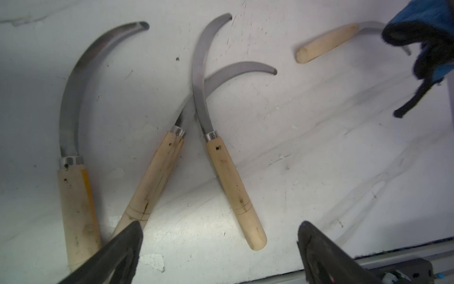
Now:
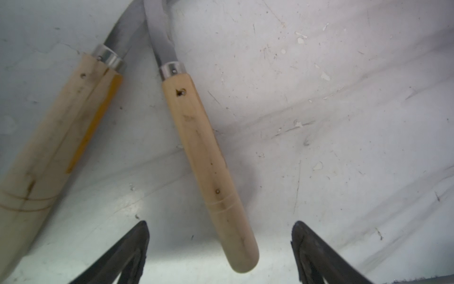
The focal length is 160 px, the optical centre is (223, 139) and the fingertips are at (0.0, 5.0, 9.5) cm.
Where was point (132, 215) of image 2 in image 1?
[188, 222]
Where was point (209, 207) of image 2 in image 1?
[235, 212]
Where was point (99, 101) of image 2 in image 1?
[176, 156]
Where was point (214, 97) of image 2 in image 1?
[232, 145]
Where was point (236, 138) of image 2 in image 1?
[246, 168]
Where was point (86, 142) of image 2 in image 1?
[167, 179]
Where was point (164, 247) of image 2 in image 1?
[208, 241]
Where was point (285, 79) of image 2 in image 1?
[271, 131]
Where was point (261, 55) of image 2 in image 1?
[256, 118]
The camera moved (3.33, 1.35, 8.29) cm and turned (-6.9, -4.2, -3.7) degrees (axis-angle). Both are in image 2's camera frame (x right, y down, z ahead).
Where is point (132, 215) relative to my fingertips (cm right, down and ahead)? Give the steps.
In image 1: (188, 222)
Lens distortion: small
Corrected for the turn = (188, 222) rotated by (6.9, 4.2, 3.7) degrees = (197, 196)
Disparity in x = 197 - 132 = 65 px
Pixels from centre = 197 - 223 = -26 px
Depth = (focal length * move right - pixels from centre * move ahead) / disparity = (160 * 3.33 - (-26) * 8.29) / 65 = (532.8 - (-215.54)) / 65 = 748.34 / 65 = 11.5 cm
Right of the camera ≈ -6.6 cm
Down from the camera ≈ 5.1 cm
From the fingertips = (right, down, depth) - fingertips = (-6.6, 5.1, 11.5) - (0.0, 5.0, 9.5) = (-6.6, 0.1, 2.0) cm
Between the fingers? no
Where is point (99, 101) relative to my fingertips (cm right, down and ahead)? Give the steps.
In image 1: (176, 156)
Lens distortion: small
Corrected for the turn = (176, 156) rotated by (6.9, 4.2, 3.7) degrees = (188, 134)
Disparity in x = 188 - 99 = 89 px
Pixels from centre = 188 - 223 = -35 px
Depth = (focal length * move right - pixels from centre * move ahead) / disparity = (160 * 3.33 - (-35) * 8.29) / 89 = (532.8 - (-290.15)) / 89 = 822.95 / 89 = 9.2 cm
Right of the camera = (x - centre x) * depth / focal length = (99 - 223) * 9.2 / 160 = -7.1 cm
Down from the camera = (y - centre y) * depth / focal length = (101 - 139) * 9.2 / 160 = -2.2 cm
From the fingertips = (right, down, depth) - fingertips = (-7.1, -2.2, 9.2) - (0.0, 5.0, 9.5) = (-7.1, -7.2, -0.3) cm
Between the fingers? no
